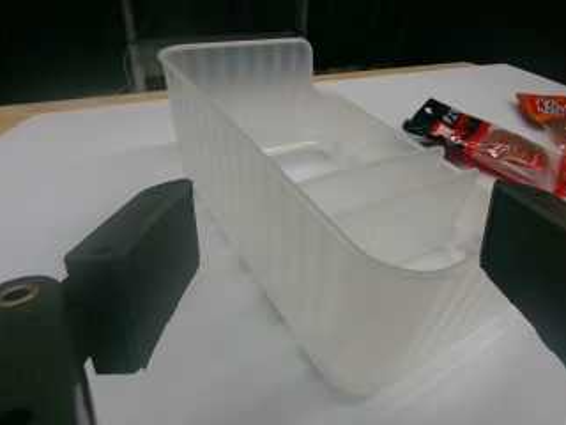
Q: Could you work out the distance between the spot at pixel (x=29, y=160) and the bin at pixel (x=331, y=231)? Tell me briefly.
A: Just about 28.8 cm.
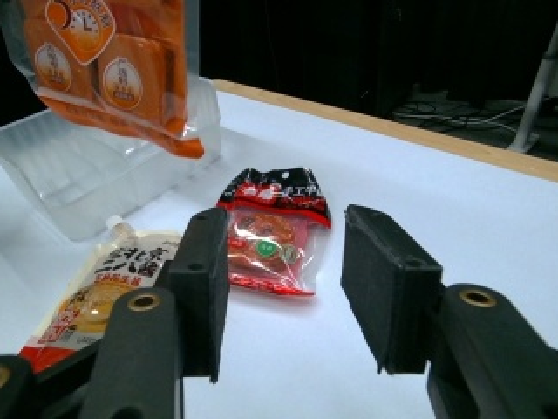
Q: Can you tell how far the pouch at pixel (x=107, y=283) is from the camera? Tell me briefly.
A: Approximately 30.4 cm.
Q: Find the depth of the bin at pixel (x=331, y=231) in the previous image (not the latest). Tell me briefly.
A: The bin at pixel (x=331, y=231) in the previous image (not the latest) sits about 11.7 cm away.
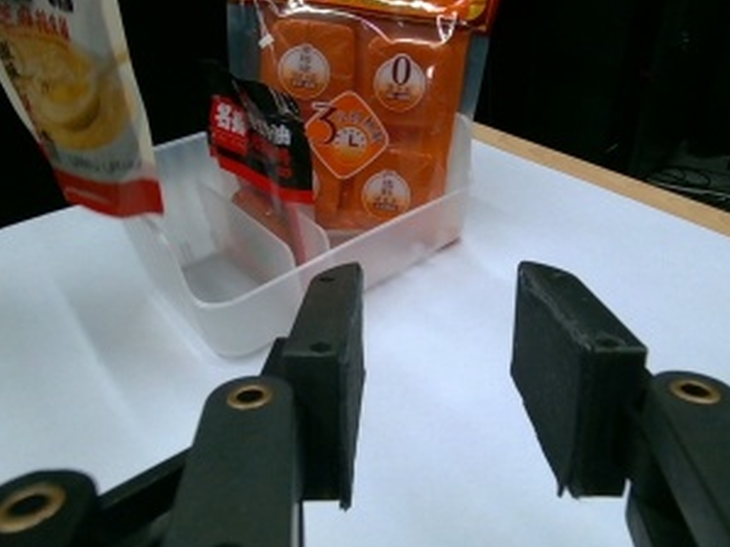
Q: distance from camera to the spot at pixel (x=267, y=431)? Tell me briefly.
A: I'd estimate 6.2 cm.
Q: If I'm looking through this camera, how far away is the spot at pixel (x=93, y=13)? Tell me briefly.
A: That's 21.0 cm.
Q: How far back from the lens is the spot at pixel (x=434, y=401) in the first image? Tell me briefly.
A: The depth is 16.7 cm.
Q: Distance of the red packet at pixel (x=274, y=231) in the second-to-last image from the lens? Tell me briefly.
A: About 32.9 cm from the camera.
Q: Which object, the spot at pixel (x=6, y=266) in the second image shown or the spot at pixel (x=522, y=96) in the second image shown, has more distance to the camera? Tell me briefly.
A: Looks like the spot at pixel (x=522, y=96) in the second image shown.
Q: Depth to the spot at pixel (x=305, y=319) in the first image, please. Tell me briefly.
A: The depth is 16.5 cm.
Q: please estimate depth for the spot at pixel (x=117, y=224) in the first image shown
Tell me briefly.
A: 8.1 cm or so.
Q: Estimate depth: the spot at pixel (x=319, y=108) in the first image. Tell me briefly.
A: Its depth is about 32.8 cm.
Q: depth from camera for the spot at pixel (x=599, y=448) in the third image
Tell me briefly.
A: Close to 7.3 cm.
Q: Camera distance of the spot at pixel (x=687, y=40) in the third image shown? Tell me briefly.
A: About 143.2 cm from the camera.
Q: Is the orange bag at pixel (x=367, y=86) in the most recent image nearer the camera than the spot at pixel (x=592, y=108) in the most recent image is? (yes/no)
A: Yes
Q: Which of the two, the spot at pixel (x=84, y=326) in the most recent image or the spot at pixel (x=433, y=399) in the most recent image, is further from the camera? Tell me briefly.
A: I'd go with the spot at pixel (x=84, y=326) in the most recent image.
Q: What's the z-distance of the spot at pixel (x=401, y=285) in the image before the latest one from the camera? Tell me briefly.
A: That's 7.4 cm.
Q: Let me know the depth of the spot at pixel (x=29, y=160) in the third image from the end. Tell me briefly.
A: 30.9 cm, roughly.
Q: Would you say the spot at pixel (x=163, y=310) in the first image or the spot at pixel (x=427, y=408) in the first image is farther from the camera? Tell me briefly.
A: The spot at pixel (x=427, y=408) in the first image sits farther back.
